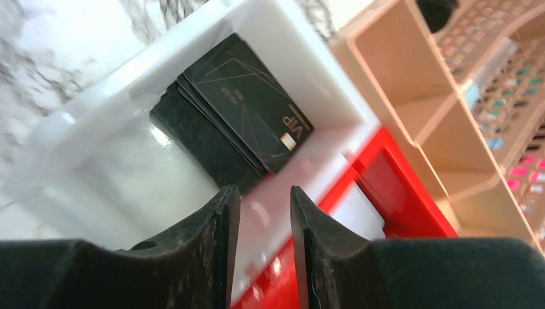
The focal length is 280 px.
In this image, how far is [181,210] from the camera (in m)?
0.204

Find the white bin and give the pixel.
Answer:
(96, 129)

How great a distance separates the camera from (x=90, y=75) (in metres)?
0.183

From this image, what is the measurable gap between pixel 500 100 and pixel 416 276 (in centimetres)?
35.6

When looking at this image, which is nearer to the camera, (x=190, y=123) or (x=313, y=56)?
(x=313, y=56)

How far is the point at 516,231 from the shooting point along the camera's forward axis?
9.82 inches

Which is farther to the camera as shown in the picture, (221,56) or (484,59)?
(484,59)

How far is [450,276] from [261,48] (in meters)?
0.190

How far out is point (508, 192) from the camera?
8.93 inches

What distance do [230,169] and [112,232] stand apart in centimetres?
8.4

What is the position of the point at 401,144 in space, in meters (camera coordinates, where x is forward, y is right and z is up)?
(0.188, 0.086, 0.008)

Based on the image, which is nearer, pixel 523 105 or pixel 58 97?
pixel 58 97

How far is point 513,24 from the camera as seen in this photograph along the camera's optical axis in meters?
0.231

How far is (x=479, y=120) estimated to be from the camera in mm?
289

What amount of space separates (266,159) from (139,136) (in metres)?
0.090

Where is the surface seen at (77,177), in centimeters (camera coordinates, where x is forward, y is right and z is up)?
(17.4, -12.4, -1.3)

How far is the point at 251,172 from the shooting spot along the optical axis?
0.691 feet

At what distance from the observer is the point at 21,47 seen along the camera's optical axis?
0.169 meters
